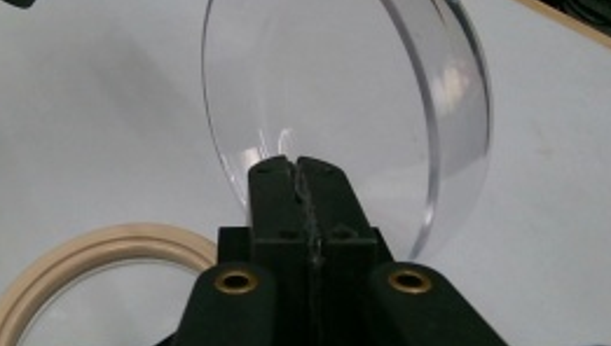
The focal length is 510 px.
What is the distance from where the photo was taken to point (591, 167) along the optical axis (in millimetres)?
309

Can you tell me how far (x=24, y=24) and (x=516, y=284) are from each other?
37.7cm

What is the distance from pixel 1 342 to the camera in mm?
127

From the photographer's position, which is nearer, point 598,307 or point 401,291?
point 401,291

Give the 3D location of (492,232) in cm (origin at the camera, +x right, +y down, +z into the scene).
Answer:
(9.5, 3.1, 27.4)

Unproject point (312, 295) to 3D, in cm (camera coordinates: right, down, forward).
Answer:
(0.1, 1.9, 7.9)

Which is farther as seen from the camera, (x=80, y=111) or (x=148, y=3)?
(x=148, y=3)

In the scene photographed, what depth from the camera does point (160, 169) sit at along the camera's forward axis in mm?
288

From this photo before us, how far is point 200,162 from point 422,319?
24.3 centimetres

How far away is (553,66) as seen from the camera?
0.370 m

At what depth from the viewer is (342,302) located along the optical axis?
77 mm

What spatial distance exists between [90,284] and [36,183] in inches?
3.06

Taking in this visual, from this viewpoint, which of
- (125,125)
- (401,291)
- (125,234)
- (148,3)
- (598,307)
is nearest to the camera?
(401,291)

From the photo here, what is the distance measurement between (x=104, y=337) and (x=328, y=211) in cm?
18.0

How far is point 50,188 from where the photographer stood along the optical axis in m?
0.273

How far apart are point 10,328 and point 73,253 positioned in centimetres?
2.6

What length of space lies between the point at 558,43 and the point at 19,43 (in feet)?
1.297

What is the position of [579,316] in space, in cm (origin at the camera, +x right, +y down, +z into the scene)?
(12.4, 6.6, 24.7)

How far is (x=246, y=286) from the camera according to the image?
69mm

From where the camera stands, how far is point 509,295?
0.824 feet

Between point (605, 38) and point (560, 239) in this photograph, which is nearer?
point (560, 239)

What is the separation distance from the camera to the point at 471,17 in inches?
16.02

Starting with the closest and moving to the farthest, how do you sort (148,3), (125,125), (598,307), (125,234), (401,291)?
(401,291) < (125,234) < (598,307) < (125,125) < (148,3)
